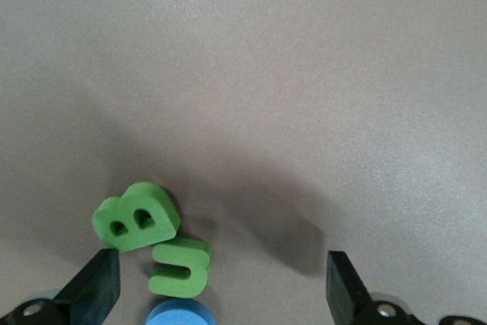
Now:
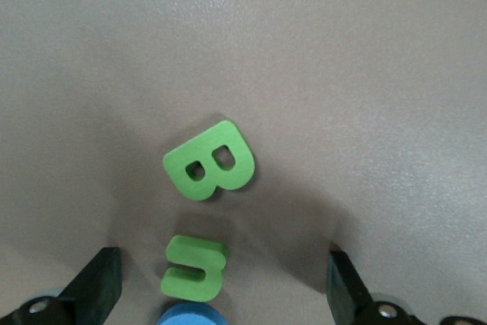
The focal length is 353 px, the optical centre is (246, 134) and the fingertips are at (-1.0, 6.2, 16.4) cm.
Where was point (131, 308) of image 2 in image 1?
[120, 306]
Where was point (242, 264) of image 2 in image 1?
[226, 260]
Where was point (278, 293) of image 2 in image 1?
[261, 286]
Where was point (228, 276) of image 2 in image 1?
[212, 272]
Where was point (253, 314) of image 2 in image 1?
[238, 307]
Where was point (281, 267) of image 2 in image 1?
[264, 261]
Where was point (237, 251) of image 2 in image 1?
[221, 247]
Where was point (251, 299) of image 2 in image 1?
[235, 292]
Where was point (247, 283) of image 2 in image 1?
[231, 278]
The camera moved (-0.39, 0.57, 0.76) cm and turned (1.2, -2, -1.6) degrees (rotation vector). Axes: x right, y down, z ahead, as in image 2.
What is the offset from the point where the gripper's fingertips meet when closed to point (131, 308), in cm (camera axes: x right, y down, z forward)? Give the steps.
Same point in image 1: (120, 306)
Lens distortion: small
Without the rotation = (120, 306) rotated by (-1.2, 2, 1.6) degrees = (128, 310)
Disparity in x = 128 - 131 = -3 px, too small to triangulate
Depth: about 14.9 cm
Right of the camera = (x - centre x) * depth / focal length = (131 - 246) * 14.9 / 353 = -4.9 cm
Down from the camera = (y - centre y) * depth / focal length = (308 - 134) * 14.9 / 353 = 7.3 cm
From the fingertips = (right, down, depth) - fingertips = (-4.9, 7.3, 14.9) - (-1.0, 6.2, 16.4) = (-3.9, 1.1, -1.5) cm
Between the fingers? maybe
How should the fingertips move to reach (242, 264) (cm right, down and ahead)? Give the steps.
Same point in image 1: (226, 260)
Lens distortion: small
Without the rotation = (226, 260) rotated by (-1.2, 2, 1.6) degrees = (235, 268)
Disparity in x = 235 - 242 = -7 px, too small to triangulate
Depth: about 14.5 cm
Right of the camera = (x - centre x) * depth / focal length = (242 - 246) * 14.5 / 353 = -0.2 cm
Down from the camera = (y - centre y) * depth / focal length = (264 - 134) * 14.5 / 353 = 5.3 cm
From the fingertips = (right, down, depth) - fingertips = (-0.2, 5.3, 14.5) - (-1.0, 6.2, 16.4) = (0.8, -0.9, -1.9) cm
Between the fingers? maybe
